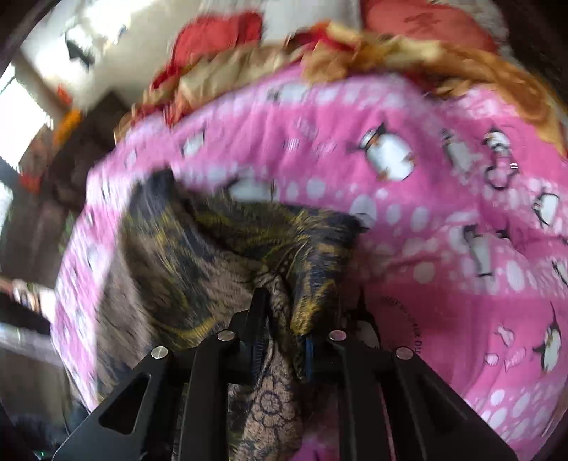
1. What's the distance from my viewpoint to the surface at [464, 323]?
8.5cm
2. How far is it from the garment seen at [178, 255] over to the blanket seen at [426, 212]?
15.8cm
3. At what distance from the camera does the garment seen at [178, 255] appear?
12.3cm
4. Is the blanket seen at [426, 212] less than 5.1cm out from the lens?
No
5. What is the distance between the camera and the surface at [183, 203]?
13.3cm
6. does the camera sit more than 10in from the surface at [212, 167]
No
